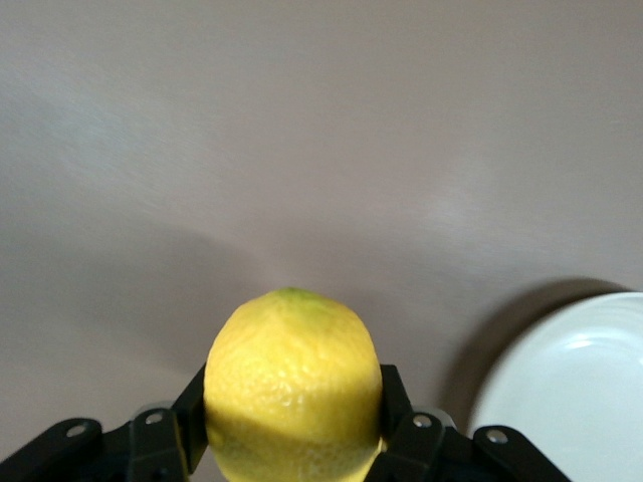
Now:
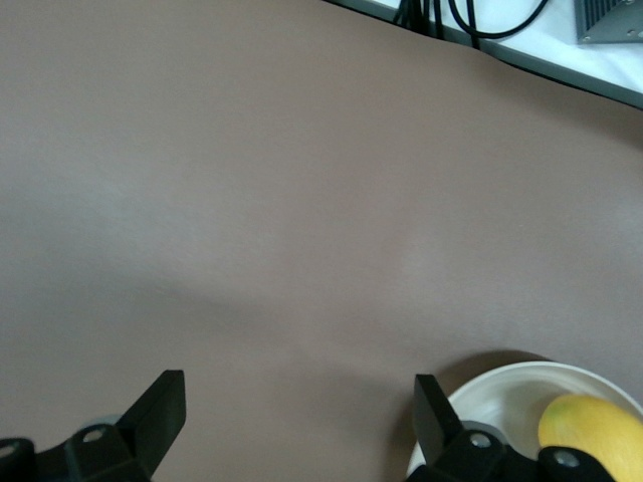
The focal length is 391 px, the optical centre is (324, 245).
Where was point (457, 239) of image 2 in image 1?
[541, 141]
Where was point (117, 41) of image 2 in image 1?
out of view
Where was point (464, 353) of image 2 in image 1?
[539, 283]
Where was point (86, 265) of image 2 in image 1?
[36, 177]
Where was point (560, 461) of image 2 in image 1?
on the gripper
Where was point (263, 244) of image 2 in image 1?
[293, 146]
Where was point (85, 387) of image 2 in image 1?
[59, 343]
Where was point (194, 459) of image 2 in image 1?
hidden
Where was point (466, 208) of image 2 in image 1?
[556, 99]
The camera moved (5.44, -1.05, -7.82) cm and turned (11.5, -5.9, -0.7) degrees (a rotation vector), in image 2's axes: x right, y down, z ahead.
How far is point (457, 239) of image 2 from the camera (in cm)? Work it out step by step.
In image 1: (541, 141)
Lens distortion: small
With the camera's turn undone = (541, 141) rotated by (-11.5, 5.9, 0.7) degrees = (590, 221)
Disparity in x = 590 - 457 = 133 px
Pixels from centre = 590 - 324 = 266 px
Depth = (focal length * move right - pixels from centre * move ahead) / disparity = (391 * 5.44 - 266 * (-7.82)) / 133 = (2127.04 - (-2080.12)) / 133 = 4207.16 / 133 = 31.6 cm
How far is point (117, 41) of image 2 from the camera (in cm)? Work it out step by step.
In image 1: out of view, so can't triangulate
Estimated depth: about 32.1 cm
